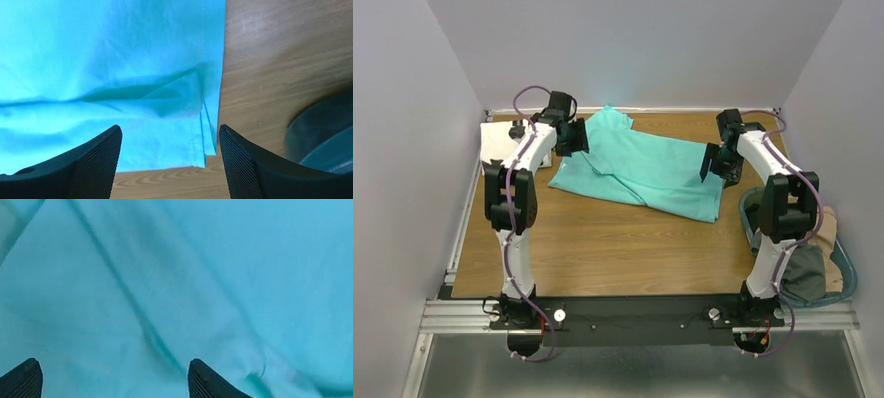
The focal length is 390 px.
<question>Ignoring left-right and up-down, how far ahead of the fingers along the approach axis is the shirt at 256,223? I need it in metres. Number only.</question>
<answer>0.113</answer>
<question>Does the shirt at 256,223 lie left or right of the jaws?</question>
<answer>right</answer>
